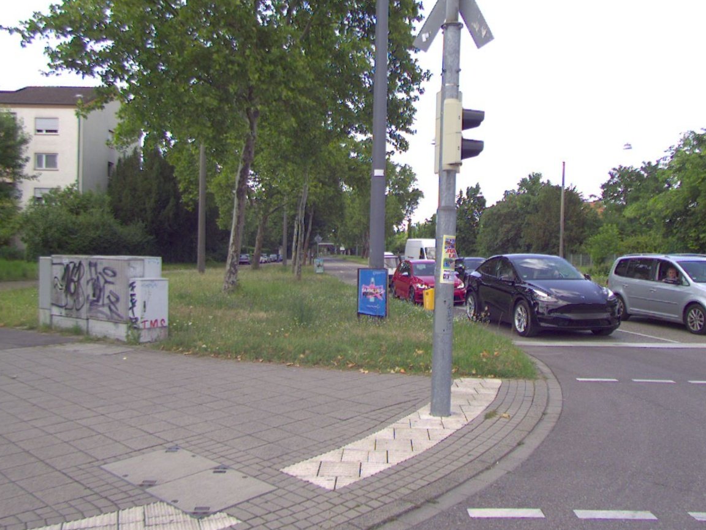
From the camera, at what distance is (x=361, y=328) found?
10908 mm

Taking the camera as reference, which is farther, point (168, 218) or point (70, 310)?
point (168, 218)

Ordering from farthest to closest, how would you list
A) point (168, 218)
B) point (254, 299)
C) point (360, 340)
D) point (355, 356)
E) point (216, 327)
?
point (168, 218), point (254, 299), point (216, 327), point (360, 340), point (355, 356)

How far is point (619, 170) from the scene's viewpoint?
73542 millimetres

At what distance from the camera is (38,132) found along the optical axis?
4900cm

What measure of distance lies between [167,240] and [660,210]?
124 ft

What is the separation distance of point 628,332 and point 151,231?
1700 inches

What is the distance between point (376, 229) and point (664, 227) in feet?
99.5

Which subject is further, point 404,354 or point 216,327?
point 216,327

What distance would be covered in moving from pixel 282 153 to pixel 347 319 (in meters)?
14.2

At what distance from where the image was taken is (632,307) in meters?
14.7

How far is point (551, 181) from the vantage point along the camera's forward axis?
230ft

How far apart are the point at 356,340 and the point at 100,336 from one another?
4.69 metres

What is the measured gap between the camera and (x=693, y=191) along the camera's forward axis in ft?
106

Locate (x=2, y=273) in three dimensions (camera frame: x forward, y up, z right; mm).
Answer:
(27170, -362, -15705)

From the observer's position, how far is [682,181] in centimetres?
3748

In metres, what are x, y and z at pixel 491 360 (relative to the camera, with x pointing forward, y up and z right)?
(8.38, -1.26, 1.91)

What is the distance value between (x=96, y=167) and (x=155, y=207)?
6977 mm

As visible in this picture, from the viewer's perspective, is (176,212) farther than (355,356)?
Yes

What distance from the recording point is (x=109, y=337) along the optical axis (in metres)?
10.7

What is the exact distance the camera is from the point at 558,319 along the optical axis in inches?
452

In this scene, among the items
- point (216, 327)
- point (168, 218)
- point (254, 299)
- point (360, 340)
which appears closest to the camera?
point (360, 340)

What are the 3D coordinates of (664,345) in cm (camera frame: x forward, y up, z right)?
(1070, -135, 546)
